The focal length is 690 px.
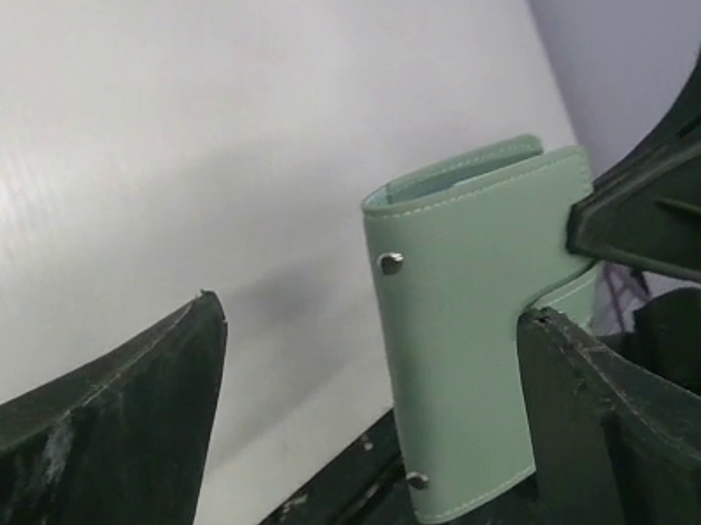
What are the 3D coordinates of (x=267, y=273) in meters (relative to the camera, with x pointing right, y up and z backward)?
(-0.037, -0.005, -0.317)

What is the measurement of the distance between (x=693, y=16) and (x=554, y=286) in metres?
0.59

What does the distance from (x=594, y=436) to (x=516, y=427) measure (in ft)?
0.42

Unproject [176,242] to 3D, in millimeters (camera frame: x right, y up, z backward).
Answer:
(-70, 8, -282)

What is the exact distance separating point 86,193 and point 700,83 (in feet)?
0.76

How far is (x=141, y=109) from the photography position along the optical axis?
28.4 centimetres

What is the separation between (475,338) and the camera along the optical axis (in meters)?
0.20

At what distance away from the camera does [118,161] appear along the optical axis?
270 millimetres

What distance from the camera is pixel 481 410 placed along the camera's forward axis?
0.21 metres

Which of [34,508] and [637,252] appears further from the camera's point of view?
[637,252]

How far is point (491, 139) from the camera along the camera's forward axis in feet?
1.80

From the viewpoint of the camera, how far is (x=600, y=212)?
0.21 m

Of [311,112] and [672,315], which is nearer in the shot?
[311,112]

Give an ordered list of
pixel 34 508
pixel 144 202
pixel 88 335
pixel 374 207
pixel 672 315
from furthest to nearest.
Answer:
pixel 672 315, pixel 144 202, pixel 88 335, pixel 374 207, pixel 34 508

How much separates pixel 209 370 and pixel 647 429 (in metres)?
0.09

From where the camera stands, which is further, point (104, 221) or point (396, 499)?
point (396, 499)

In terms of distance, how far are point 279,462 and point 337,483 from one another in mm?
41

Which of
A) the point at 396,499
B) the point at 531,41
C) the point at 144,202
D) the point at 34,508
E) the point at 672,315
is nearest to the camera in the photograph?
the point at 34,508

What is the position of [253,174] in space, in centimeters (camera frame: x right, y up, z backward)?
(-4.5, 4.2, -32.6)

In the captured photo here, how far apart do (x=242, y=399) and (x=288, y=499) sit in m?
0.05

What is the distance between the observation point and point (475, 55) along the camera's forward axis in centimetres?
56.9

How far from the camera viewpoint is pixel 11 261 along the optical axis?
229 millimetres

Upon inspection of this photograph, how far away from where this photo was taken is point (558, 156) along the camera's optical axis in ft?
0.68
